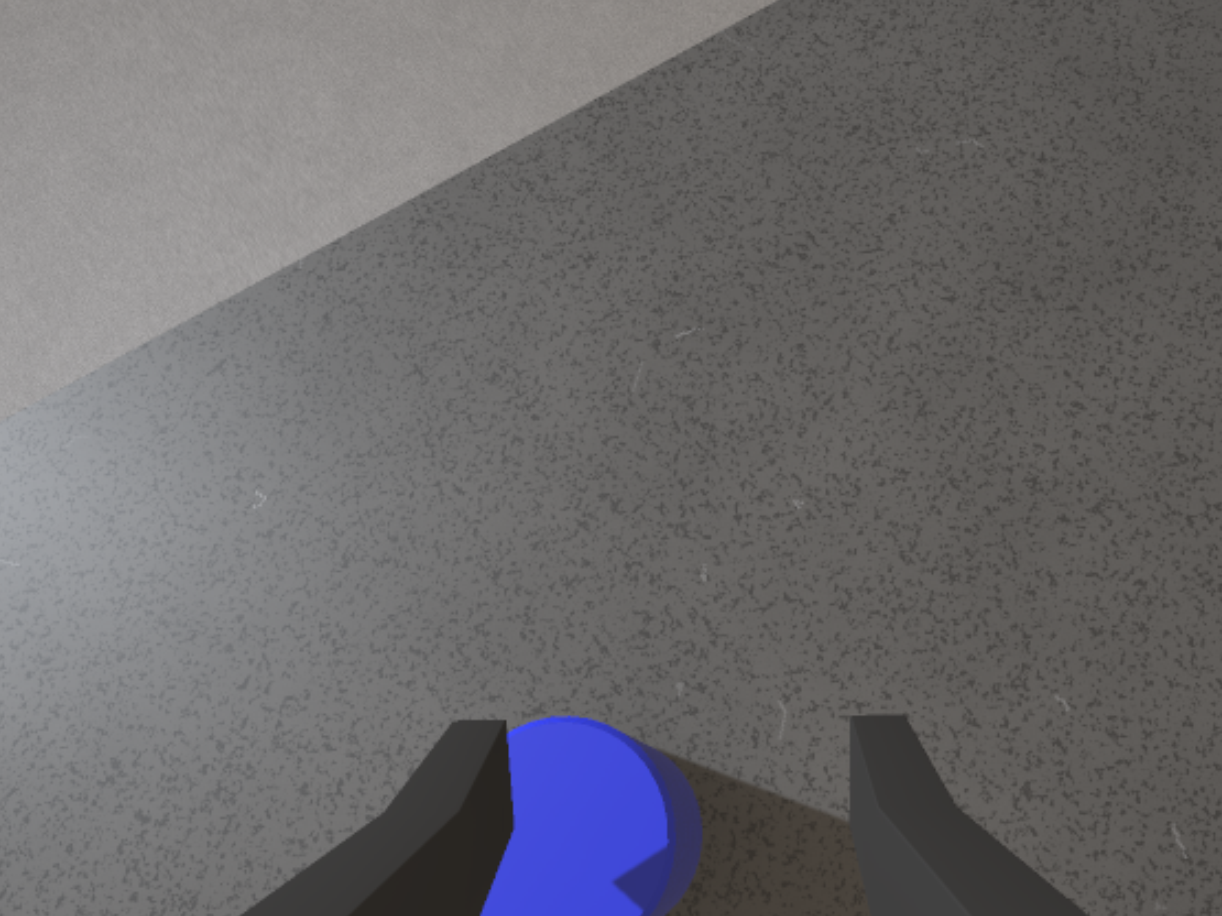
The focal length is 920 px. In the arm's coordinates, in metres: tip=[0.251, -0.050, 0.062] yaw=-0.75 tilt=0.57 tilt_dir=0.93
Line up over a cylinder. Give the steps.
Cylinder: at (588, 844)
Where the gripper would land: (715, 787)
Error right in the picture ≈ -0.020 m
Error up in the picture ≈ -0.012 m
Picture right, in the arm's axes = (cos(yaw), sin(yaw)) = (cos(-0.75), sin(-0.75)) = (0.732, -0.682)
Picture up, in the arm's axes = (-sin(yaw), cos(yaw)) = (0.682, 0.732)
Move = error right × picture right + error up × picture up = -0.020 × (0.732, -0.682) + (-0.012) × (0.682, 0.732) = (-0.023, 0.005) m
New position = tip + move = (0.251, -0.050) + (-0.023, 0.005) = (0.228, -0.045) m
Distance to move = √((-0.023)² + 0.005²) = 0.024 m
Already lined up (within 0.02 m)? 0.024 ≥ 0.02, so no
